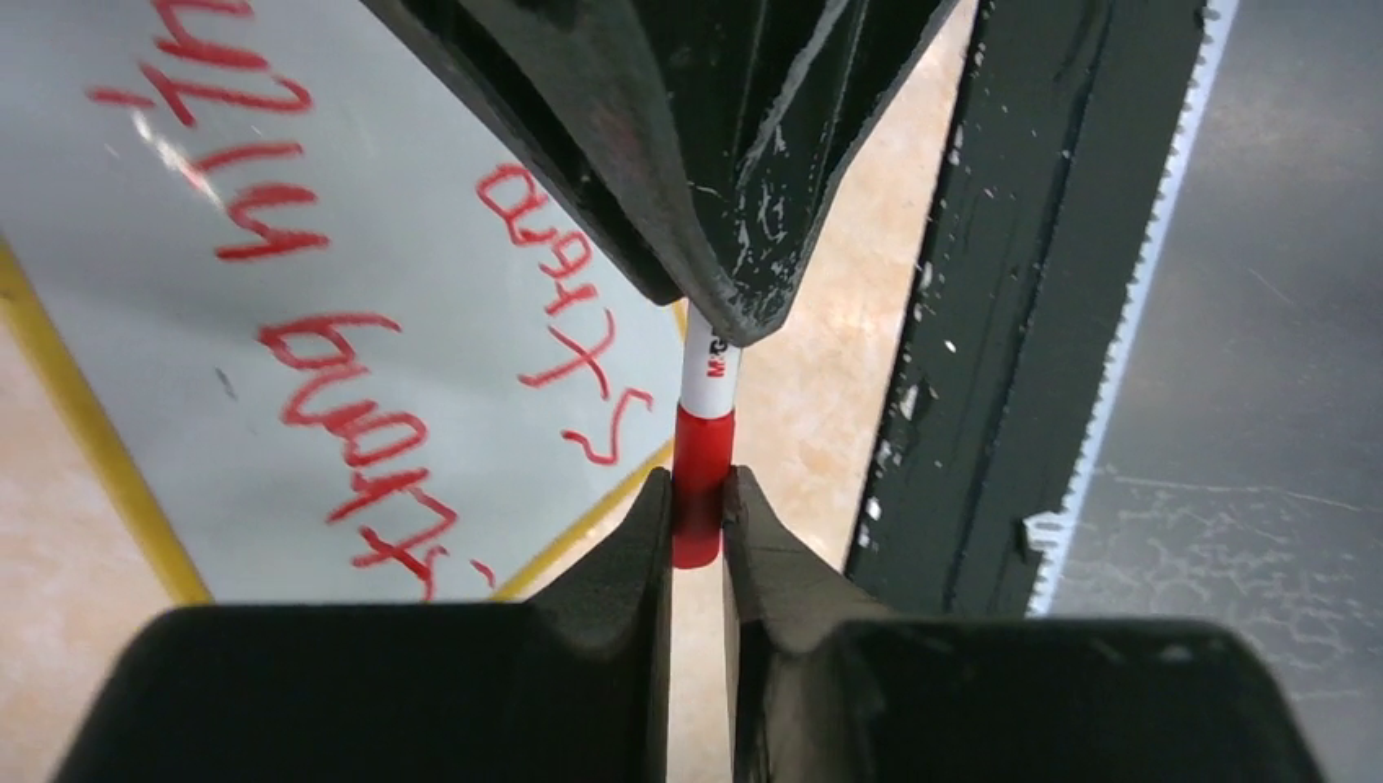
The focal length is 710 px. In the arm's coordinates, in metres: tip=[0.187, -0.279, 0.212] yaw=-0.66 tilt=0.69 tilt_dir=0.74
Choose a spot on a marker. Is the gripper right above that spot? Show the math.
Marker: pixel (703, 439)
Spot straight below the gripper: (703, 484)
Offset right in the image ≈ -0.003 m
Offset up in the image ≈ 0.013 m
Image right, in the arm's axes = (cos(yaw), sin(yaw)) = (cos(-0.66), sin(-0.66)) = (0.790, -0.613)
Image up, in the arm's axes = (-sin(yaw), cos(yaw)) = (0.613, 0.790)
Move = offset right × image right + offset up × image up = -0.003 × (0.790, -0.613) + 0.013 × (0.613, 0.790) = (0.006, 0.012) m
Goal = tip + move = (0.187, -0.279) + (0.006, 0.012) = (0.193, -0.267) m
Length of the move = √(0.006² + 0.012²) = 0.013 m
Lined up (within 0.02 m)? 0.013 < 0.02, so yes
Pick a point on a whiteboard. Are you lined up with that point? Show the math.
Whiteboard: pixel (372, 354)
Spot straight below the gripper: (703, 484)
Offset right in the image ≈ -0.084 m
Offset up in the image ≈ 0.020 m
Image right, in the arm's axes = (cos(yaw), sin(yaw)) = (cos(-0.66), sin(-0.66)) = (0.790, -0.613)
Image up, in the arm's axes = (-sin(yaw), cos(yaw)) = (0.613, 0.790)
Move = offset right × image right + offset up × image up = -0.084 × (0.790, -0.613) + 0.020 × (0.613, 0.790) = (-0.054, 0.067) m
Goal = tip + move = (0.187, -0.279) + (-0.054, 0.067) = (0.133, -0.212) m
Length of the move = √((-0.054)² + 0.067²) = 0.086 m
Lined up (within 0.02 m)? 0.086 ≥ 0.02, so no
